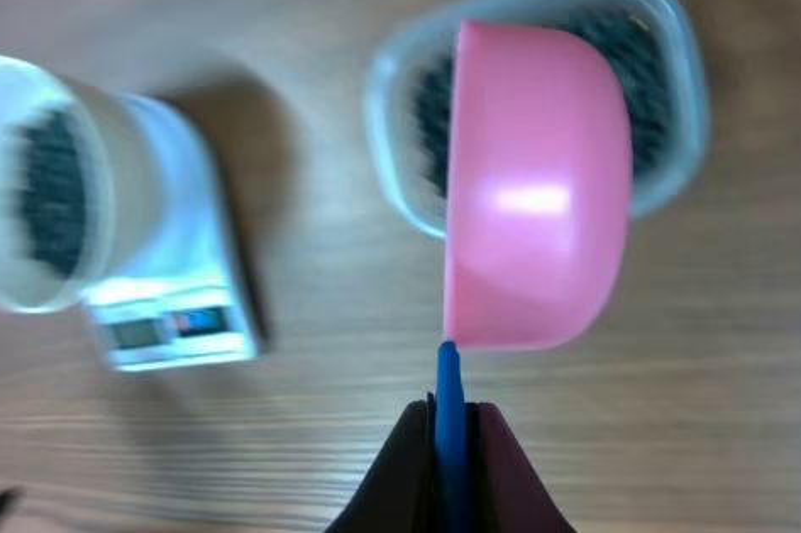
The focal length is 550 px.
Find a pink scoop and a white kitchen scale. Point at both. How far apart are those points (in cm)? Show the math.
Pink scoop: at (537, 212), depth ~ 10.5 cm
White kitchen scale: at (168, 310), depth ~ 43.7 cm
Gap across the image ~ 25.4 cm
Depth gap = 43.7 - 10.5 = 33.2 cm
Straight-line distance = sqrt(gap across the image**2 + depth gap**2) = sqrt(25.4**2 + 33.2**2) = 41.8 cm
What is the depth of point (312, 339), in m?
0.42
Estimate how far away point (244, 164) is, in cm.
41.8
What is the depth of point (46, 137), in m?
0.41
